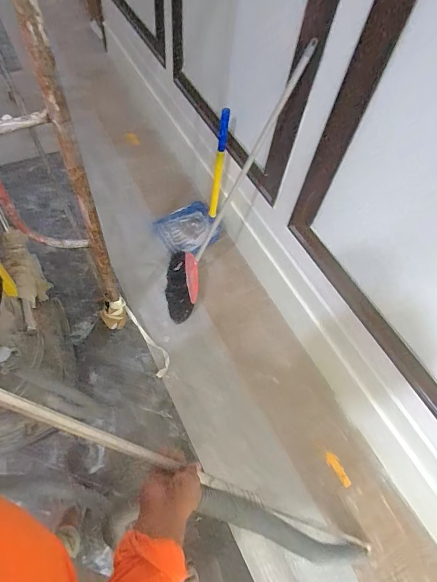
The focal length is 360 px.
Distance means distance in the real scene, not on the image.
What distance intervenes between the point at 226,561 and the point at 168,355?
0.750 m

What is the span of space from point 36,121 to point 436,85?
2.849 feet

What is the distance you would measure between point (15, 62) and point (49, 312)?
1.246 meters

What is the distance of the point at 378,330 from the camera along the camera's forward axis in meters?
1.188

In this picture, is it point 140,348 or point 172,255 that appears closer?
point 140,348

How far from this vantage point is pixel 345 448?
4.528 feet

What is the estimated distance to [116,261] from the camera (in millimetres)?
1701

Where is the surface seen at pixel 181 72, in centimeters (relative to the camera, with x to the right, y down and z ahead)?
(-19.0, -106.3, 182.2)

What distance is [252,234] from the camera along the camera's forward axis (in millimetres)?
1674

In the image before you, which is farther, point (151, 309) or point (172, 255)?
point (172, 255)

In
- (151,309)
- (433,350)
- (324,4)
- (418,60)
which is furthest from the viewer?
(151,309)

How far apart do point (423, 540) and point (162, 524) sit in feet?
3.854

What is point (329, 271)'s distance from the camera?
1276mm

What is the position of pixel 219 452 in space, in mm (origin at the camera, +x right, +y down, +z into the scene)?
(0, 611, 1304)

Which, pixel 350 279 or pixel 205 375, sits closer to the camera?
pixel 350 279

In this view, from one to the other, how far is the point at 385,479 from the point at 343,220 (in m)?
0.936

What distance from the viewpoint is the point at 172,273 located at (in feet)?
5.531

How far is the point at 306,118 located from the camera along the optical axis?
118.2 centimetres

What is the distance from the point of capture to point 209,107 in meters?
1.889

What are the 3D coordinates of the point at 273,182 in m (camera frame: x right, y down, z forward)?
(0.199, -0.399, 1.391)

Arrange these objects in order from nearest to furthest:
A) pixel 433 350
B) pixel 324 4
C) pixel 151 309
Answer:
pixel 324 4
pixel 433 350
pixel 151 309

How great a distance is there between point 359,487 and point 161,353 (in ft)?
2.936

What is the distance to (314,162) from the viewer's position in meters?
1.177
